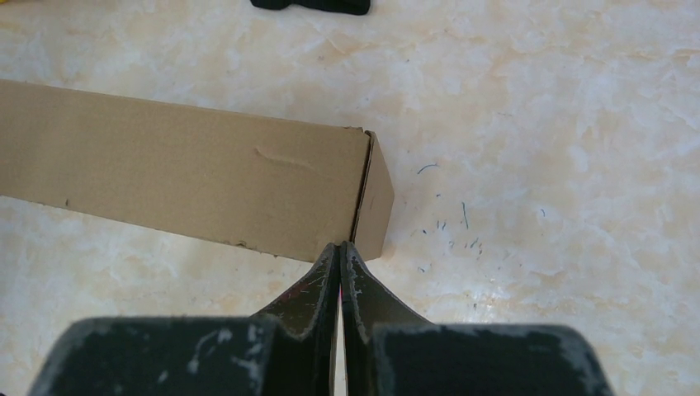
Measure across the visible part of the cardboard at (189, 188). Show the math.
Physical span: about 5.9 cm
Edges: (183, 234), (200, 108)
Apparent span = sqrt((200 - 183)^2 + (234 - 108)^2) = 127 px
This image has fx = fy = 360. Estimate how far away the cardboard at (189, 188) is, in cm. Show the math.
Depth = focal length * physical span / apparent span = 360 * 5.9 / 127 = 16.7 cm
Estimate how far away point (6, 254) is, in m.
0.390
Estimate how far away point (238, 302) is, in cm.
34.2
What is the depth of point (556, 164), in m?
0.313
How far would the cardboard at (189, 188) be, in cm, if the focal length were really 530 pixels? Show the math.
Depth = focal length * physical span / apparent span = 530 * 5.9 / 127 = 24.6 cm
